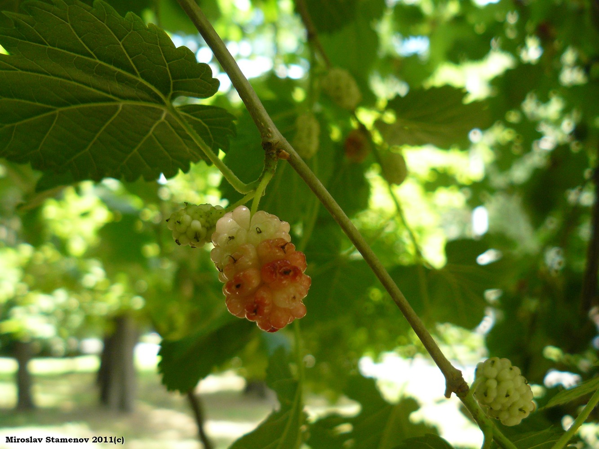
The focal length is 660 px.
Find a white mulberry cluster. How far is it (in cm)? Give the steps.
Position in the image: (259, 268)
Edge pixels: (234, 209), (284, 326)
Size in pixels = √((284 - 234)² + (326 - 209)²) = 127 px
Physical size ≈ 2.2 cm
Depth = focal length · physical size / size in pixels = 660 · 2.2 / 127 = 11.4 cm
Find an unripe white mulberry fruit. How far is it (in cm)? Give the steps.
Position in the image: (244, 233)
Edge pixels: (210, 253), (286, 222)
Size in pixels = √((286 - 210)² + (253 - 222)²) = 82 px
Physical size ≈ 1.4 cm
Depth = focal length · physical size / size in pixels = 660 · 1.4 / 82 = 11.3 cm
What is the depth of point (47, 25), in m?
0.121
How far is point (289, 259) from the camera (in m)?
0.114
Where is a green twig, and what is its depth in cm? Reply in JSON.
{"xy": [260, 190], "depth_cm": 11.1}
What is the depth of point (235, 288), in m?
0.112
